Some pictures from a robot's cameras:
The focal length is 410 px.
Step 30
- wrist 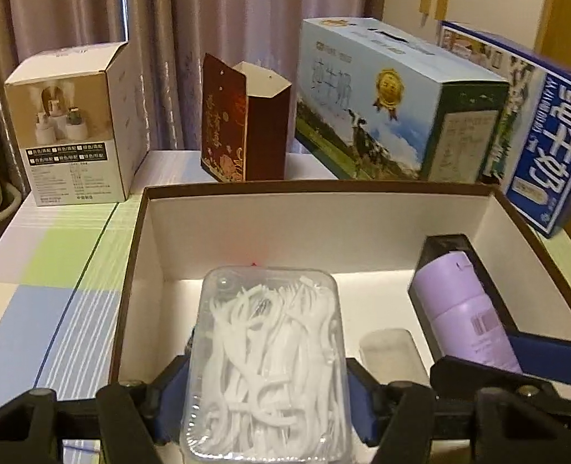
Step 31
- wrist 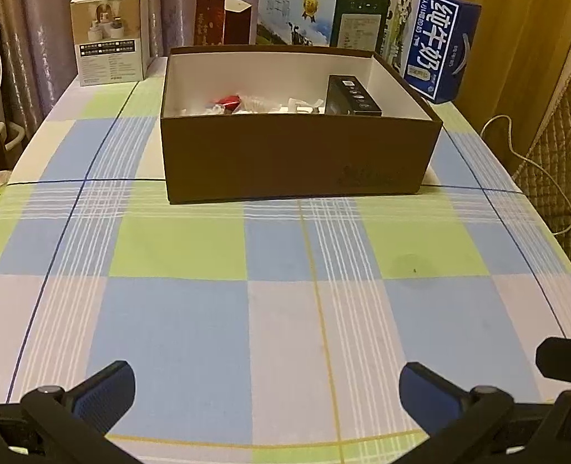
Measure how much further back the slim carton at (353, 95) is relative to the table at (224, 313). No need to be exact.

20 cm.

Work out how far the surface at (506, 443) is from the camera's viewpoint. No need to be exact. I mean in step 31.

8 cm.

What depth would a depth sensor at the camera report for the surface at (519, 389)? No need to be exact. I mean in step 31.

34 cm.

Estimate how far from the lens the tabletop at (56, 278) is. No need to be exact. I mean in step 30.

40 cm.

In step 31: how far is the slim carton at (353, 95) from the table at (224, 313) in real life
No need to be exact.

38 cm.

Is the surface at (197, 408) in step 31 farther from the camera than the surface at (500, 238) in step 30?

No.

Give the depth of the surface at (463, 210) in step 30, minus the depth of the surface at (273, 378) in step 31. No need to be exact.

5 cm.

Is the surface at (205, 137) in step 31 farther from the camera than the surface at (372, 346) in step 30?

Yes.

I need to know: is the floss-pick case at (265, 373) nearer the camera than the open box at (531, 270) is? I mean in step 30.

Yes.

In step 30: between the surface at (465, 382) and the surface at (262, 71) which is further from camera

The surface at (262, 71).

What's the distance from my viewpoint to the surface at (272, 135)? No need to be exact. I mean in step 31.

45 cm.

